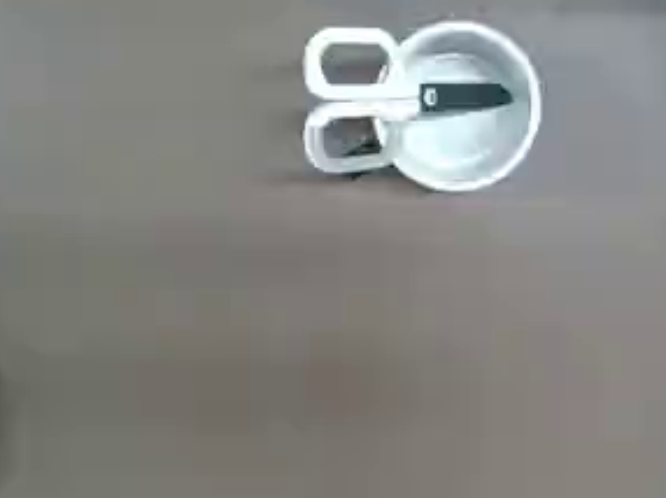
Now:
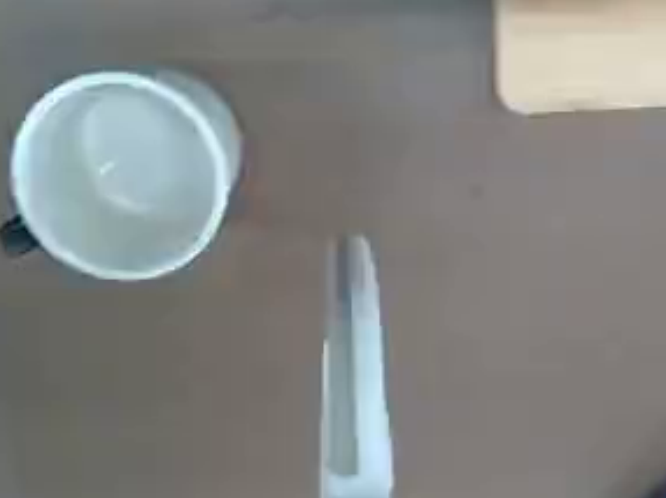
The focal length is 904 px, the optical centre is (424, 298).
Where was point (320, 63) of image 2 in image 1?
[597, 51]
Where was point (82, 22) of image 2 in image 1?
[414, 4]
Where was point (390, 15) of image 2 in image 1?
[657, 15]
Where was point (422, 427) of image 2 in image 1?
[645, 374]
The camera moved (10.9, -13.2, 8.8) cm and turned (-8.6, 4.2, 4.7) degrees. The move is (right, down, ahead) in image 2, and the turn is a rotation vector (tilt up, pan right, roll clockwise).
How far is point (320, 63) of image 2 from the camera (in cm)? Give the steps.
Same point in image 1: (597, 51)
Lens distortion: small
Without the rotation = (597, 51) rotated by (8.6, -4.2, -4.7) degrees = (509, -110)
Shift in x = 509 - 320 = 189 px
Pixels from centre = 509 - 424 = 85 px
Depth = (focal length · move right - pixels from centre · move ahead) / shift = (904 · 10.9 - 85 · 8.8) / 189 = (9853.6 - 748) / 189 = 9105.6 / 189 = 48.2 cm
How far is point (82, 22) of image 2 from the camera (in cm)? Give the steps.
Same point in image 1: (414, 4)
Lens distortion: small
Without the rotation = (414, 4) rotated by (8.6, -4.2, -4.7) degrees = (313, -152)
Shift in x = 313 - 82 = 231 px
Pixels from centre = 313 - 424 = -111 px
Depth = (focal length · move right - pixels from centre · move ahead) / shift = (904 · 10.9 - (-111) · 8.8) / 231 = (9853.6 - (-976.8)) / 231 = 10830.4 / 231 = 46.9 cm
